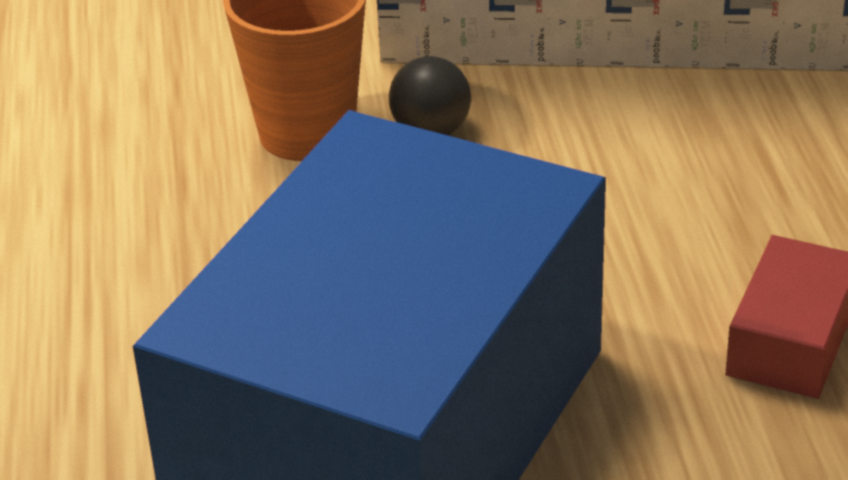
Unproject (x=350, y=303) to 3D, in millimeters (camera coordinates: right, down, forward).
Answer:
(-26, 23, 690)

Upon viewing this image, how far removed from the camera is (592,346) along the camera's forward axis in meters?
0.788

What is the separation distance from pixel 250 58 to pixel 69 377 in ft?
0.576

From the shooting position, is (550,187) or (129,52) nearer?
(550,187)

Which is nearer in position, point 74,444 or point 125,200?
point 74,444

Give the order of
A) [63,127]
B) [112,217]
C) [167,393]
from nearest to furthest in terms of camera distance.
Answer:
[167,393], [112,217], [63,127]

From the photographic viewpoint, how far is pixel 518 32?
3.157 feet

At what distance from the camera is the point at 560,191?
738 millimetres

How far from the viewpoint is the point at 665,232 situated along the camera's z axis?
0.864m

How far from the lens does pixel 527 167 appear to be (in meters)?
0.751

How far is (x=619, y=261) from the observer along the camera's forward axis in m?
0.849

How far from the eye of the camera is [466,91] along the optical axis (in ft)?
2.985

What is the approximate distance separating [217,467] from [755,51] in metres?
0.396

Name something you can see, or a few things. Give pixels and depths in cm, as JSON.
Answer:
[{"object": "cup", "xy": [298, 67], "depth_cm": 87.5}, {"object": "block", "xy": [791, 317], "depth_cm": 77.2}]

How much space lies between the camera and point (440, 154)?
0.760 metres

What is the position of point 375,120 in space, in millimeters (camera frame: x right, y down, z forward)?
(-20, -49, 780)

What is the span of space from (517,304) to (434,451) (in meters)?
0.069

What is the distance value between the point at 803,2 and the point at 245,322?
384 mm
